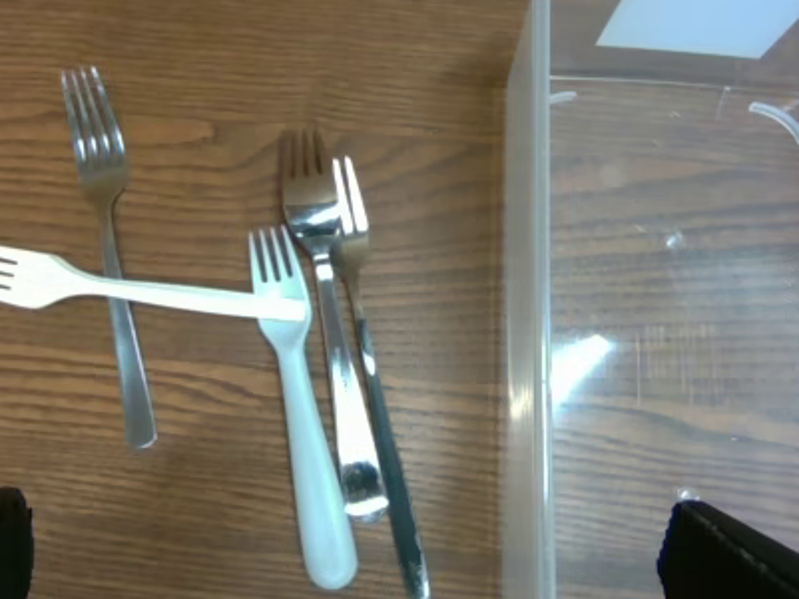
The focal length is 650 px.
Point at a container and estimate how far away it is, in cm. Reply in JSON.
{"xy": [744, 132], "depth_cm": 32.8}
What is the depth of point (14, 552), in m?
0.091
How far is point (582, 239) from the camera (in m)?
0.314
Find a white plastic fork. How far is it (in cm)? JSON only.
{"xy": [26, 279], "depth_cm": 30.5}
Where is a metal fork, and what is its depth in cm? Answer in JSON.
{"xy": [311, 203], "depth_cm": 30.8}
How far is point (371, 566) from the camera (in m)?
0.279
